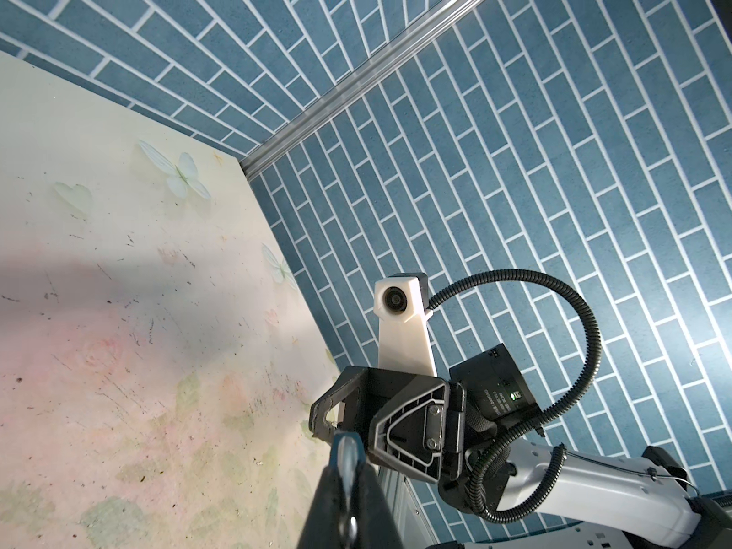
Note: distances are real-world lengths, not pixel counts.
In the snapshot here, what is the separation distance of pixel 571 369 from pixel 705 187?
0.365 meters

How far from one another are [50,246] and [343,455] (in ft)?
1.089

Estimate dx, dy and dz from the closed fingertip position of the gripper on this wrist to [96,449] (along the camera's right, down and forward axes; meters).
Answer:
(-0.205, 0.069, 0.129)

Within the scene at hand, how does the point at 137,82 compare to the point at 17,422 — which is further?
the point at 137,82

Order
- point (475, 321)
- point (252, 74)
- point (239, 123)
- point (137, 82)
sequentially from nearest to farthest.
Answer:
point (137, 82) < point (252, 74) < point (239, 123) < point (475, 321)

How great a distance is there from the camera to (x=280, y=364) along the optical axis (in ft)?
1.593

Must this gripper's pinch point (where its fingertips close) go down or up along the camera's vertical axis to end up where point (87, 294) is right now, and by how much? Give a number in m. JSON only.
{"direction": "up", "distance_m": 0.041}

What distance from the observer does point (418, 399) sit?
0.677 feet

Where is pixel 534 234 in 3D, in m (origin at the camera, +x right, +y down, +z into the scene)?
(0.330, -0.071, 0.642)

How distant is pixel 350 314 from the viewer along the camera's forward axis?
735 millimetres

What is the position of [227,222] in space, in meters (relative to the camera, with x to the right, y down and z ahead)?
(-0.246, -0.083, 0.533)

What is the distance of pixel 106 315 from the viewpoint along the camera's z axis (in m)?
0.273

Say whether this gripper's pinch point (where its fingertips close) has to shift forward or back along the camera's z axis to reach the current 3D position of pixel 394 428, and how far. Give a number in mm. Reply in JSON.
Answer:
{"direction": "forward", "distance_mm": 112}

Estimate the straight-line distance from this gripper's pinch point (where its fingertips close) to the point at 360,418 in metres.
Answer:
0.121

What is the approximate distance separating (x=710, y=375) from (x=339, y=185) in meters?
0.797

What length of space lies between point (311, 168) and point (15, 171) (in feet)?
1.687

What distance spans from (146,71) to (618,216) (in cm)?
79.6

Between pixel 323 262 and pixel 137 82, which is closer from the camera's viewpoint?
pixel 137 82

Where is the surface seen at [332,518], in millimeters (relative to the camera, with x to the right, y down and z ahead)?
(-8, 52, 66)

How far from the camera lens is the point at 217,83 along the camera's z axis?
0.490 meters

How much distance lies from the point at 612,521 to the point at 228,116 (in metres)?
0.737

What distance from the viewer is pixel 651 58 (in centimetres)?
58.5

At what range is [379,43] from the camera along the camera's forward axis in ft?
2.046

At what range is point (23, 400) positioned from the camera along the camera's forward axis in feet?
0.637

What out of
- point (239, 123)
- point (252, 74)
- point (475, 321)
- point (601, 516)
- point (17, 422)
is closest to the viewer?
point (17, 422)

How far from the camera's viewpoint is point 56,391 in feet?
0.700

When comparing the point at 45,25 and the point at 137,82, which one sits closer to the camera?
the point at 45,25
